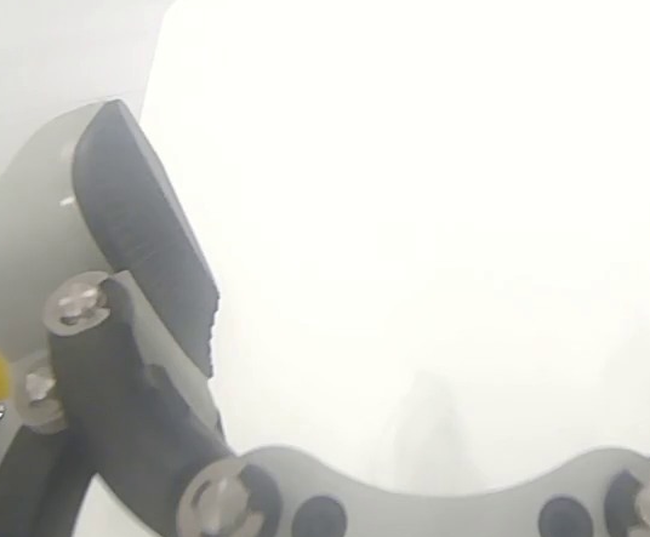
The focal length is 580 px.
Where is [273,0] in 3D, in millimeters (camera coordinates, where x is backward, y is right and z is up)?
(-465, -48, 219)

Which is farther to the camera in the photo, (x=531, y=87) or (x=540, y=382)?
(x=531, y=87)

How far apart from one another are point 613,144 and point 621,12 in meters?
0.133

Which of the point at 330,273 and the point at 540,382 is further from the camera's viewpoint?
the point at 330,273

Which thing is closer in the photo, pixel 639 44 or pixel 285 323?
pixel 285 323

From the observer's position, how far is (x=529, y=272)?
295 mm

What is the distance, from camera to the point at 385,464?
269mm

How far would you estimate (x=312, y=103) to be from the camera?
1.294 feet

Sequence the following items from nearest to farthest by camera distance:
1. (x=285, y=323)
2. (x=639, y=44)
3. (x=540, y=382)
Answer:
(x=540, y=382)
(x=285, y=323)
(x=639, y=44)

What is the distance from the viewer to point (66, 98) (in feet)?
5.683

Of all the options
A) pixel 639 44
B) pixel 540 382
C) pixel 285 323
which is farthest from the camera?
pixel 639 44

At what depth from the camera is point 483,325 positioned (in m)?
0.288

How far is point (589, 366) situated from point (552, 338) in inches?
0.82

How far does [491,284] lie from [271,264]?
0.392ft

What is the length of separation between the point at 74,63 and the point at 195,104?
1.605m

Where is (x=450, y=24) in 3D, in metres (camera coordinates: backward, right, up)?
(-0.404, 0.090, 0.179)

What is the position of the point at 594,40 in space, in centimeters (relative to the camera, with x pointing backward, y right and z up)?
(-36.4, 18.8, 15.6)

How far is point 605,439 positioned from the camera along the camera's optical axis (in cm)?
24.9

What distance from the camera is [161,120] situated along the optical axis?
417 millimetres

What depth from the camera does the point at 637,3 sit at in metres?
0.371

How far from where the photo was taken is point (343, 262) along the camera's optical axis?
326 mm

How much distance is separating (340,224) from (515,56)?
0.175 metres

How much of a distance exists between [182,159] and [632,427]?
30.0 cm
